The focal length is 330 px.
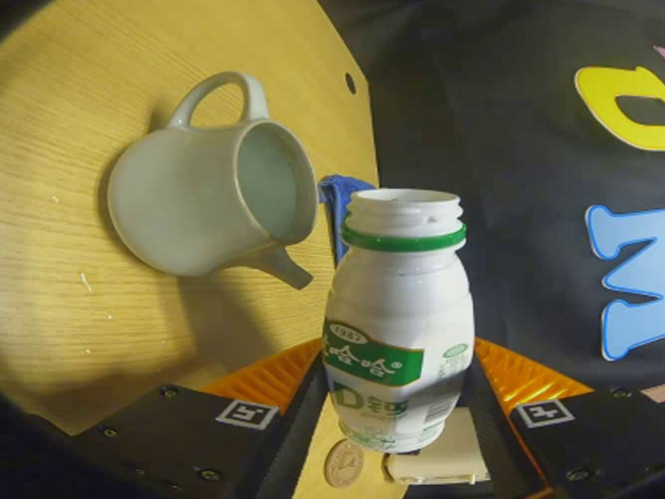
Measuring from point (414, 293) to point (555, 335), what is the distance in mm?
475

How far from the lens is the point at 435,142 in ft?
1.949

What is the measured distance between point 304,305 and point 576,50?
0.819 metres

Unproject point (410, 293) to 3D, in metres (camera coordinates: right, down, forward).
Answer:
(0.024, 0.015, 0.097)

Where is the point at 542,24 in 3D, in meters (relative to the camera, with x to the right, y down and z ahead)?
(0.491, -0.637, 0.493)

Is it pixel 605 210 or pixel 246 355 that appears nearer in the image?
pixel 246 355

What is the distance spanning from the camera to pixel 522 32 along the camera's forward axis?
20.55 inches

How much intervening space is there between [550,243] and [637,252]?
169 mm

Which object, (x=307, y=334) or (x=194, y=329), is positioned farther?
(x=307, y=334)

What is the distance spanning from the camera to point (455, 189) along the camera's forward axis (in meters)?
0.554

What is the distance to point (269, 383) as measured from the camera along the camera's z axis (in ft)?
0.341

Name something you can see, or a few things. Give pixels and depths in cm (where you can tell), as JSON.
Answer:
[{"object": "white teapot", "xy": [205, 199]}, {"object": "white bottle", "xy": [399, 299], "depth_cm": 9.7}, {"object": "small round brown disc", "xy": [342, 463]}, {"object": "wooden table", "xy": [36, 260]}]

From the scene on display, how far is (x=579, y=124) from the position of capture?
1.461 feet

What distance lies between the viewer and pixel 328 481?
8.61 inches

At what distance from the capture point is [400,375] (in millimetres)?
102

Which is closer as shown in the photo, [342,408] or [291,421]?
[291,421]

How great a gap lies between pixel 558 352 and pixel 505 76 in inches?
24.65

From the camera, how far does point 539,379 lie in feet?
0.292
